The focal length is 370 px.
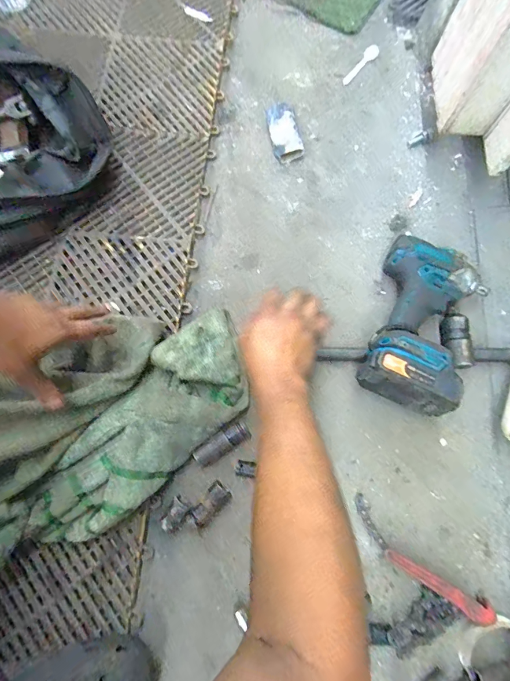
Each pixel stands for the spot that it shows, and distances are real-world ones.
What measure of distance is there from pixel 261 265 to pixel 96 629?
0.518 metres

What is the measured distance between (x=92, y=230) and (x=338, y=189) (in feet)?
1.329

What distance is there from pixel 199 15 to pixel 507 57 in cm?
52.6

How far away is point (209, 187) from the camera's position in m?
0.608

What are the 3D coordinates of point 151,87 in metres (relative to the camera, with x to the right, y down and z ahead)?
(-0.182, -0.445, 0.649)

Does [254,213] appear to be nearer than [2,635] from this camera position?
No

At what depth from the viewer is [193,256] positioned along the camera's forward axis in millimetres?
576

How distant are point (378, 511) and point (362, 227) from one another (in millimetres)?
422

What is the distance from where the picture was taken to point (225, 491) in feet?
1.570

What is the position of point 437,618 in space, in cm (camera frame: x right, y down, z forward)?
(21.8, 33.2, 44.1)

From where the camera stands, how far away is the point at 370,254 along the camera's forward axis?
581mm

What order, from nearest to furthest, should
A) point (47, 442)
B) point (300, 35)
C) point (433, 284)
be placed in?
point (47, 442), point (433, 284), point (300, 35)

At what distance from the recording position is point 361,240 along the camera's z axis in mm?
588

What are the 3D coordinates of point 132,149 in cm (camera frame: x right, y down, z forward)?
(-20.4, -31.6, 61.1)

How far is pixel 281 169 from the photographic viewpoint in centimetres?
62.4

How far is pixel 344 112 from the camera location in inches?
25.67

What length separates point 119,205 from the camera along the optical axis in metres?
0.587

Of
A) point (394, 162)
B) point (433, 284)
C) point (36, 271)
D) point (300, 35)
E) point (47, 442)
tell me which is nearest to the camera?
point (47, 442)

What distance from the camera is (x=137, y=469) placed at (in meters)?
0.448

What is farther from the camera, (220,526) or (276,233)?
(276,233)

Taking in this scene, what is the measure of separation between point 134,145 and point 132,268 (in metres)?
0.219

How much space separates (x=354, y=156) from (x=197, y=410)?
49.6 centimetres
